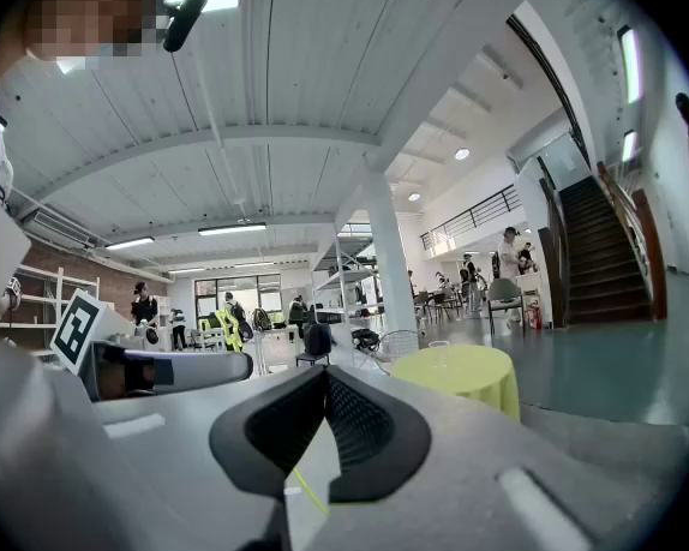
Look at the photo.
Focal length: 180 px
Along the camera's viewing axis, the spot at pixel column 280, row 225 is 3.14 m out.
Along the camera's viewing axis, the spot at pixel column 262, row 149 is 1.66 m out.
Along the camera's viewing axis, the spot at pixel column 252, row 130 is 1.31 m out.
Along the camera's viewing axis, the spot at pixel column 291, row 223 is 3.20 m out.
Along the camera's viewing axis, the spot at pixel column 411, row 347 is 1.80 m out.
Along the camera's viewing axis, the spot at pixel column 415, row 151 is 5.90 m out.
